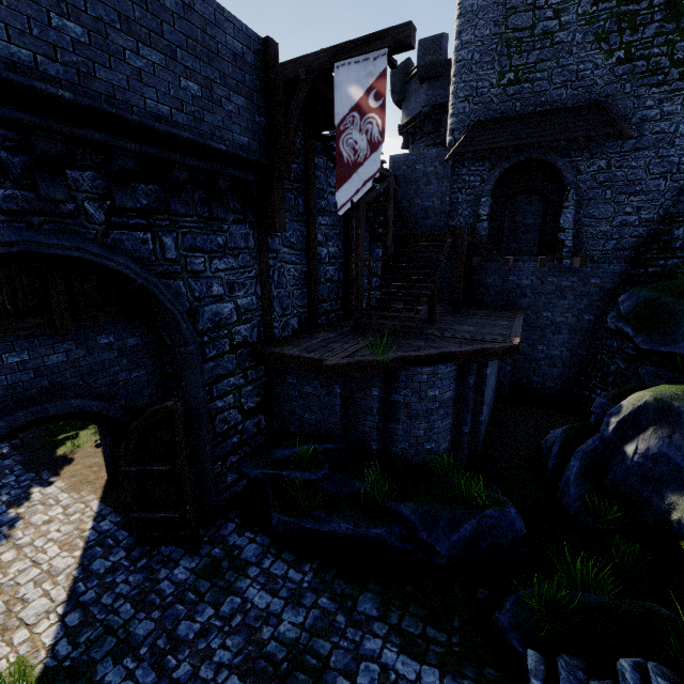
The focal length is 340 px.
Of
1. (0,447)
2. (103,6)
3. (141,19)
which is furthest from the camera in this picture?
(0,447)

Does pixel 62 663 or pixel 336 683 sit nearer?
pixel 336 683

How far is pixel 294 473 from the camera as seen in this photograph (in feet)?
26.7

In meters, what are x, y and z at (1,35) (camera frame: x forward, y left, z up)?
(3.98, 3.96, 3.57)

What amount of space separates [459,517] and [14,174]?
928 centimetres

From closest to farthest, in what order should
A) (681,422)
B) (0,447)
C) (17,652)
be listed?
(17,652) < (681,422) < (0,447)

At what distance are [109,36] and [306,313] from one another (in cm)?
734

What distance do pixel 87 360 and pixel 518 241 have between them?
69.5 feet

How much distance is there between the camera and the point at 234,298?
8.28 m

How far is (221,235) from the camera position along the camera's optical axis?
25.3 feet

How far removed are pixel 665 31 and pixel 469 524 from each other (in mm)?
17018

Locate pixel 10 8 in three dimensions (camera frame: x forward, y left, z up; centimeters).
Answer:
(402, 390, 392)

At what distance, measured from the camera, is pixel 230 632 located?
5.84 m

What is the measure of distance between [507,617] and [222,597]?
16.4ft

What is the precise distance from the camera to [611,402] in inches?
395

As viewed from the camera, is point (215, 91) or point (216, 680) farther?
point (215, 91)

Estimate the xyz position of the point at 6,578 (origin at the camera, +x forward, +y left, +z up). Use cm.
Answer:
(700, 686, -485)

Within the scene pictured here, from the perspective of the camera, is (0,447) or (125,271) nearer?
(125,271)

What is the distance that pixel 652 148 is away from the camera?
40.2 feet

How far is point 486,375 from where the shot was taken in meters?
10.0

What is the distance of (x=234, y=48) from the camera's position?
6848mm

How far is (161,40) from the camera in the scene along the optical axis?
18.3 ft

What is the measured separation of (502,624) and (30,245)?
8.90 meters
